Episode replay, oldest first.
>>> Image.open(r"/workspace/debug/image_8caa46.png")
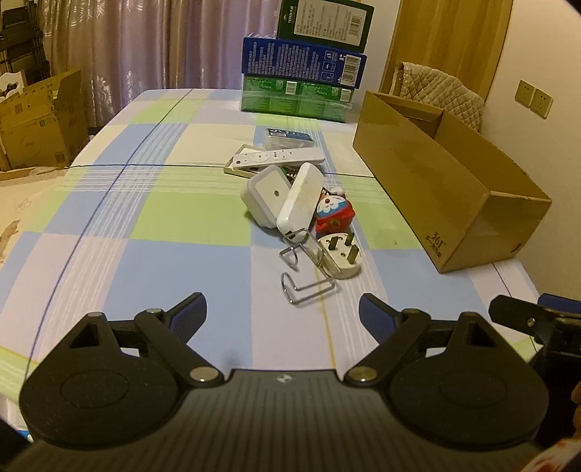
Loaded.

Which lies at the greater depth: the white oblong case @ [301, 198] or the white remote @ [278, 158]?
The white remote.
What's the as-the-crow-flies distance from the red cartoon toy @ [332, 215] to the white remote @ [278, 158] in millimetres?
158 mm.
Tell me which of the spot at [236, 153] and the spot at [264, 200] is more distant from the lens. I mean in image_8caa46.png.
The spot at [236, 153].
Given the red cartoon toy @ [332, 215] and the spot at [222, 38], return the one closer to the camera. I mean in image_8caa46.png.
The red cartoon toy @ [332, 215].
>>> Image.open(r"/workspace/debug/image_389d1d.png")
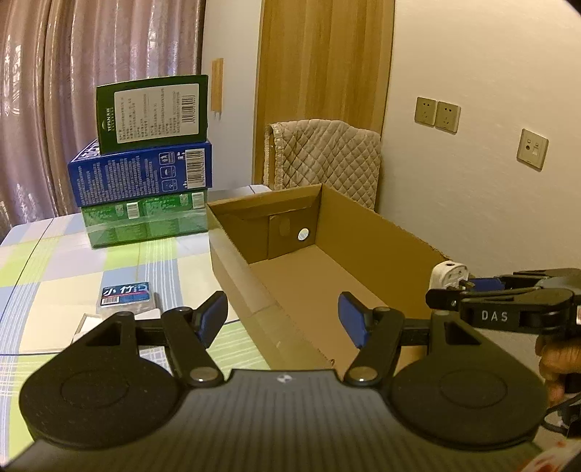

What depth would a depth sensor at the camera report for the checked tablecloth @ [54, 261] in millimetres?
401 mm.
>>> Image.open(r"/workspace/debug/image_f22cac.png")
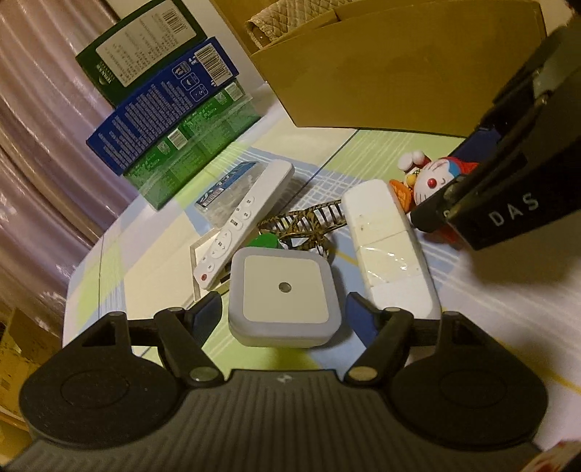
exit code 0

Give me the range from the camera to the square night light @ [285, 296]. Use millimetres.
144 mm.
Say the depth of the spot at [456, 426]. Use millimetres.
36 mm.
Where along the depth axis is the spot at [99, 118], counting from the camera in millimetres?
1030 mm.
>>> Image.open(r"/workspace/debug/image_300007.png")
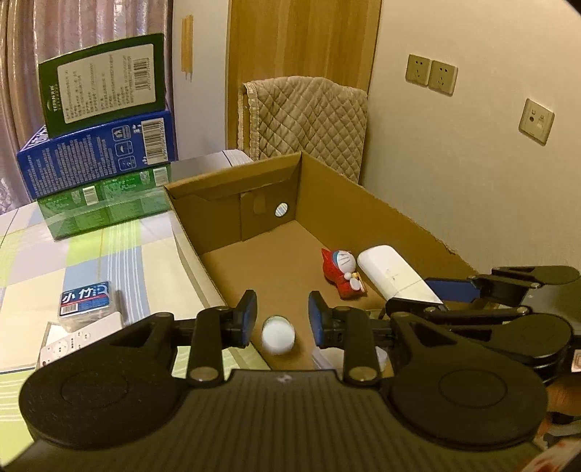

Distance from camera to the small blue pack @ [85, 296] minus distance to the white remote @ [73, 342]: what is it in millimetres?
40 mm.
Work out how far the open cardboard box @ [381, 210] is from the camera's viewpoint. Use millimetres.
306 mm.
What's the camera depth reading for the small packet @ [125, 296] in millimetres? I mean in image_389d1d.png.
321 mm.
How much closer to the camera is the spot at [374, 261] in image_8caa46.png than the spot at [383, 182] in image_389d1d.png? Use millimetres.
665 mm.
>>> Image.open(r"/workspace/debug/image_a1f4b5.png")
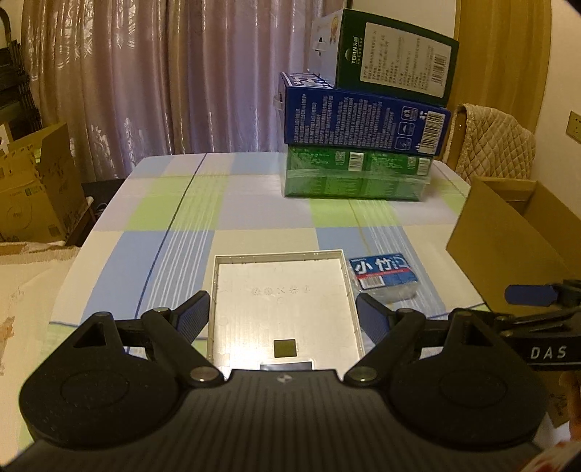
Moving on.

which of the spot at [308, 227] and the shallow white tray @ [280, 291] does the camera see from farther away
The spot at [308, 227].
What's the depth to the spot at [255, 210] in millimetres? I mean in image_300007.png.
399 mm.
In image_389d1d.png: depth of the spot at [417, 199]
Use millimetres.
850 mm.
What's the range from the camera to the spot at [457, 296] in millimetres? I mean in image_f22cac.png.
133 mm.
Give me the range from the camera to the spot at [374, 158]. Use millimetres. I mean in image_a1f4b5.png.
414 mm.
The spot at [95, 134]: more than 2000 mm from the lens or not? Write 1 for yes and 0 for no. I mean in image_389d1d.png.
0
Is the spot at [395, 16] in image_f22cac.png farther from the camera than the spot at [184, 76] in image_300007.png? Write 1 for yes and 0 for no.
0
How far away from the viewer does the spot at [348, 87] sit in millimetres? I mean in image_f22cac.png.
252 mm.
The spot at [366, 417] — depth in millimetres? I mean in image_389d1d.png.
45 mm.
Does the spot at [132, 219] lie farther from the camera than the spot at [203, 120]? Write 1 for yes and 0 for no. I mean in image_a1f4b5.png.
0
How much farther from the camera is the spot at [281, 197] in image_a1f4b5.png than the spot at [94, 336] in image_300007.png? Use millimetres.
222 mm.
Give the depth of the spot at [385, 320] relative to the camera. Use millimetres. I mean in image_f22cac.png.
99 mm.
